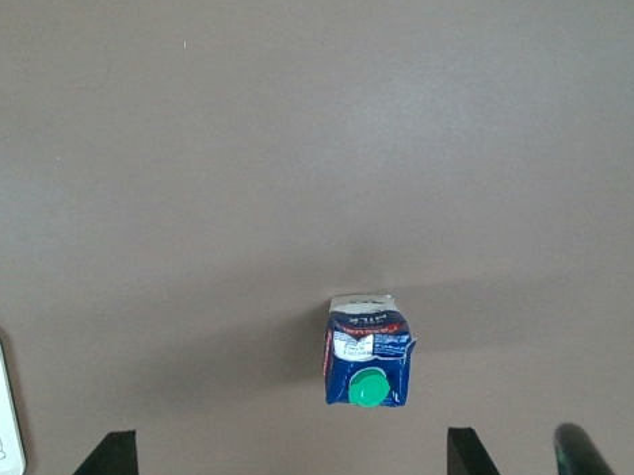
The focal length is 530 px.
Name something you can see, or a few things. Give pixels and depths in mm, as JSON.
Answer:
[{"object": "milk", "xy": [363, 352], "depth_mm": 425}]

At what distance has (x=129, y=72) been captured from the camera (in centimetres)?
61.6

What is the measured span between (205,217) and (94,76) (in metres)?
0.209

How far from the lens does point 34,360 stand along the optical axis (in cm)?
66.4

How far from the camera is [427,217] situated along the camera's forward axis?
0.611 metres

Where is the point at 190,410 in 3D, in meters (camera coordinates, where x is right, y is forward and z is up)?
(-0.159, 0.658, -0.219)

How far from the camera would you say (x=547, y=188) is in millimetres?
597

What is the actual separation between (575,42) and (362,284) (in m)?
0.362

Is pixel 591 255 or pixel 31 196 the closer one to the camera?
pixel 591 255

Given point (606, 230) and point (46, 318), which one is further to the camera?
point (46, 318)

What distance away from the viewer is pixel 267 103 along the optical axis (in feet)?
1.997

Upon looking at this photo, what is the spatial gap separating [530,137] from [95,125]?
1.661 feet

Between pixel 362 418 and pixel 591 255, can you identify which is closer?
pixel 591 255

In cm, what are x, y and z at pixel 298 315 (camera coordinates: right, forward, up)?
(-2.2, 63.5, -9.5)

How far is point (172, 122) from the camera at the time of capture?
61.9 centimetres

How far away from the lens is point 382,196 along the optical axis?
0.612m

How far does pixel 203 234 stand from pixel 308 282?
137 mm

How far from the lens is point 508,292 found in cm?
61.4
